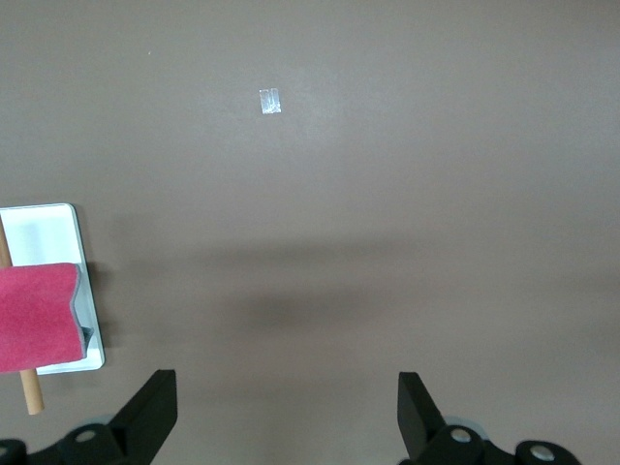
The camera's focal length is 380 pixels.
What's the range from the camera to the spot at pixel (71, 399)?
(1) 27.2 centimeters
(2) 38.8 centimeters
(3) 55.4 centimeters
(4) 19.1 centimeters
(3) 55.4 centimeters
In this picture, how far from the camera is the spot at pixel (257, 134)?
(1) 26.3 centimeters
(2) 49.5 centimeters
(3) 93.1 centimeters
(4) 175.3 centimeters
(2) 49.5 centimeters
What's the camera depth reading for the spot at pixel (526, 23)?
(1) 23.5 centimeters
(2) 48.2 centimeters
(2) 48.2 centimeters
What's the spatial distance between the spot at pixel (257, 134) and the spot at pixel (356, 325)?
(1) 30.3 centimeters
(2) 20.9 centimeters
(3) 43.9 centimeters
(4) 63.7 centimeters
(1) 30.3 centimeters
